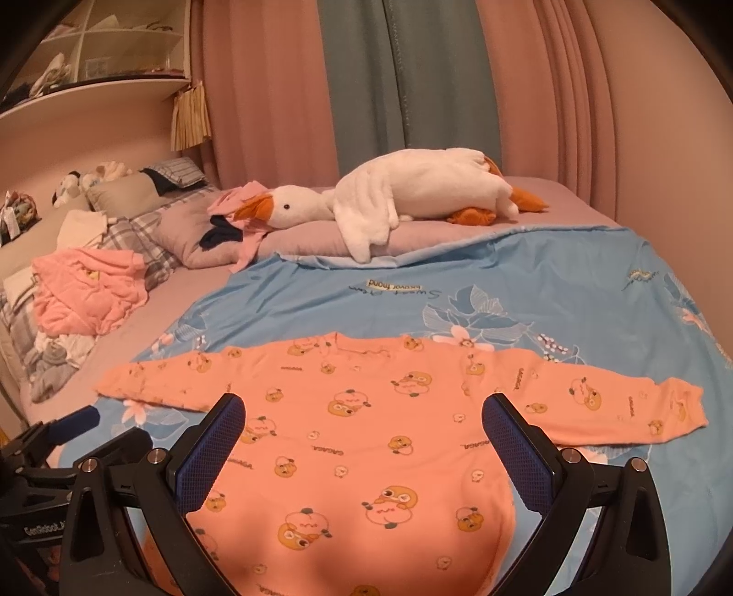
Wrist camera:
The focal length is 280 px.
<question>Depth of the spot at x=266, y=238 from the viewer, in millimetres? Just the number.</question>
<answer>785</answer>
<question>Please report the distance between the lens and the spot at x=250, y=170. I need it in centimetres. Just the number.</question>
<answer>139.3</answer>
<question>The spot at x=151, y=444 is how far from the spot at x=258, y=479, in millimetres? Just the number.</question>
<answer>162</answer>
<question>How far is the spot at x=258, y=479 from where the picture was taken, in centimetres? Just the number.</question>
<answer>23.9</answer>
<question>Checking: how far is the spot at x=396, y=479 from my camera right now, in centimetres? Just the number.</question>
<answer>23.2</answer>
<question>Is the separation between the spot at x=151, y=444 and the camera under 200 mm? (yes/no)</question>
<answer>yes</answer>
